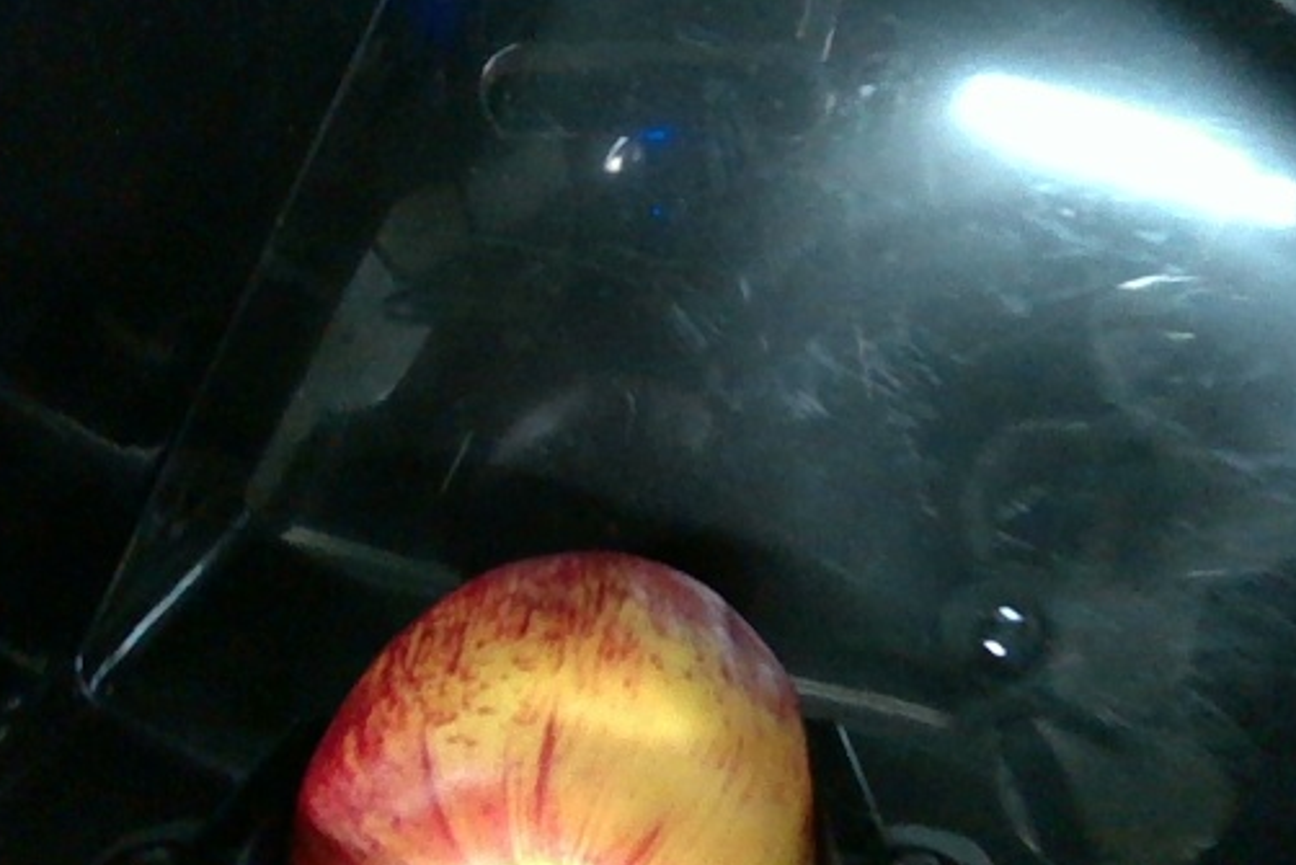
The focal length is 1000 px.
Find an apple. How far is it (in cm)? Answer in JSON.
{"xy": [558, 783], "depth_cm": 11.6}
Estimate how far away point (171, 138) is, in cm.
12.2
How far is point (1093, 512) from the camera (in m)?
0.176
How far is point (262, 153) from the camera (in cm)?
14.7
